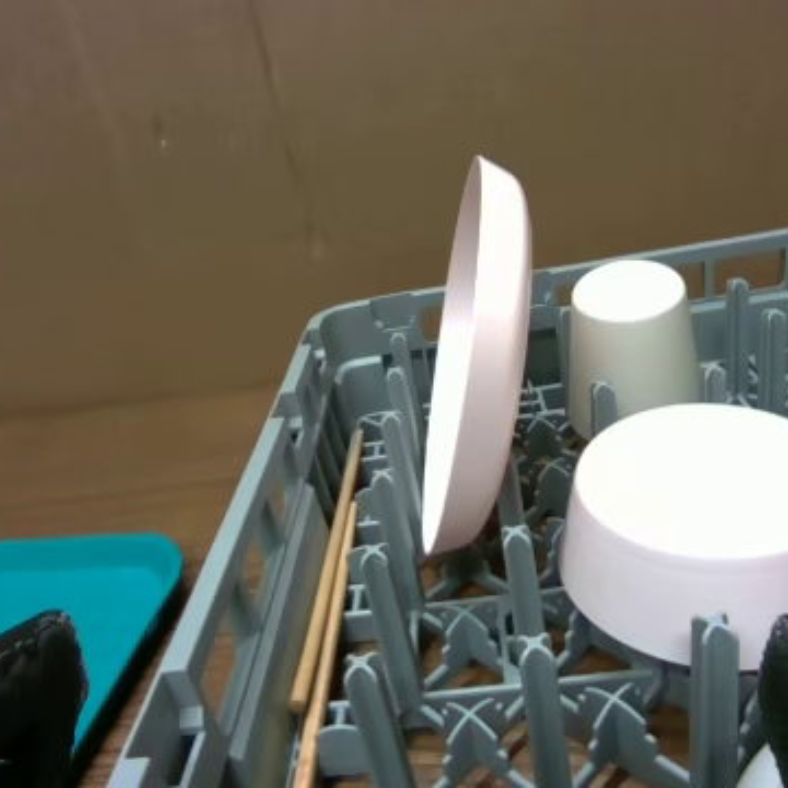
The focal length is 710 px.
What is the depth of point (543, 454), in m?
0.438
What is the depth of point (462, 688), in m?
0.301
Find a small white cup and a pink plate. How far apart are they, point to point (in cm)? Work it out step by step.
Small white cup: at (631, 320), depth ≈ 34.9 cm
Pink plate: at (480, 360), depth ≈ 25.2 cm
Gap across the image ≈ 8.6 cm
Depth gap = 34.9 − 25.2 = 9.7 cm
Distance = √(gap across the image² + depth gap²) = √(8.6² + 9.7²) = 13.0 cm
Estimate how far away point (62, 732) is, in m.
0.090
